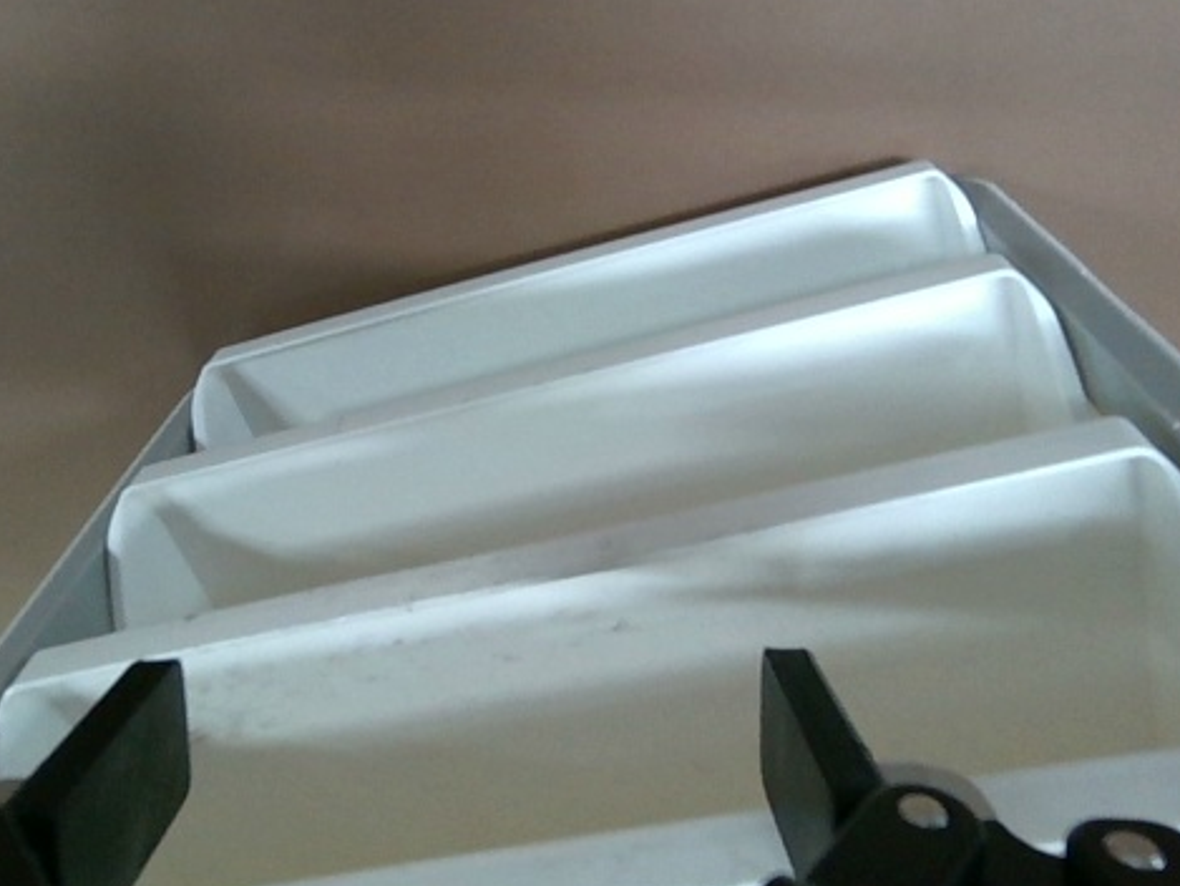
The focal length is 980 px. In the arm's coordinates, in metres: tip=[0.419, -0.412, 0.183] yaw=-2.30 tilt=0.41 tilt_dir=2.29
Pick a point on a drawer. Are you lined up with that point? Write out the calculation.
Drawer: pixel (610, 607)
Where the gripper would land: (536, 229)
Gap right in the image ≈ 0.023 m
Gap up in the image ≈ -0.018 m
Image right, in the arm's axes = (cos(yaw), sin(yaw)) = (cos(-2.30), sin(-2.30)) = (-0.666, -0.746)
Image up, in the arm's axes = (-sin(yaw), cos(yaw)) = (0.746, -0.666)
Move = gap right * image right + gap up * image up = 0.023 * (-0.666, -0.746) + (-0.018) * (0.746, -0.666) = (-0.029, -0.005) m
Goal = tip + move = (0.419, -0.412) + (-0.029, -0.005) = (0.390, -0.417) m
Length of the move = sqrt((-0.029)^2 + (-0.005)^2) = 0.029 m
Lined up (within 0.02 m)? 0.029 >= 0.02, so no
